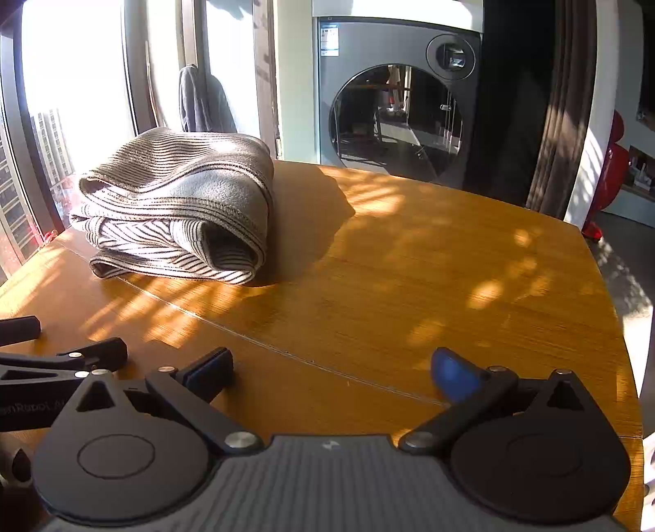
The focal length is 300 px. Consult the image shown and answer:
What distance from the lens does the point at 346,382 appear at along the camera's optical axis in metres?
0.149

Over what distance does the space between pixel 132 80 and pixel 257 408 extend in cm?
155.4

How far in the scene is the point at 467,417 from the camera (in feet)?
0.205

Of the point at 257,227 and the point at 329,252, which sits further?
the point at 329,252

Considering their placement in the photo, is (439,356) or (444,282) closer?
(439,356)

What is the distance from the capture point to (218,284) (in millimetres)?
208

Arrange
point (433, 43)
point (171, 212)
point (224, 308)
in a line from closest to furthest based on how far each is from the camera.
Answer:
point (171, 212), point (224, 308), point (433, 43)

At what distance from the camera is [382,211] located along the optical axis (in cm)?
28.6

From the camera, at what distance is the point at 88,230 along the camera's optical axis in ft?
0.597

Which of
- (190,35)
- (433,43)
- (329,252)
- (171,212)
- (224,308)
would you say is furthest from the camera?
(190,35)

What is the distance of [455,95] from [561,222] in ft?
3.037

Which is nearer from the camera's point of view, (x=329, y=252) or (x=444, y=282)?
(x=444, y=282)

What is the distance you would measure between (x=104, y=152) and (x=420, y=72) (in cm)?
140.7

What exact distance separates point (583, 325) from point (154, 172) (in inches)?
14.09

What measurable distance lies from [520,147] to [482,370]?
1.330 m

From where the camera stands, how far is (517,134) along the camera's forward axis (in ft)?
3.258

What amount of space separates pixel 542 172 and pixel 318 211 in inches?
49.11

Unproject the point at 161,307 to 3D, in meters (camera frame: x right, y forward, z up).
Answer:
(-0.118, 0.190, -0.020)

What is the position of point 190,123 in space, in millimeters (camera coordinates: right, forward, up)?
(-616, 1111, 676)

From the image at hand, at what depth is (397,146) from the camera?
111.7 centimetres

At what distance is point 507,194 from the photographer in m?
1.184

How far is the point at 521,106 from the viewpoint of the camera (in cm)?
91.1

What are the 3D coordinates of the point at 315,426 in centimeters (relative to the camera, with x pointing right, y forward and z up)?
(-0.7, 13.1, -6.9)
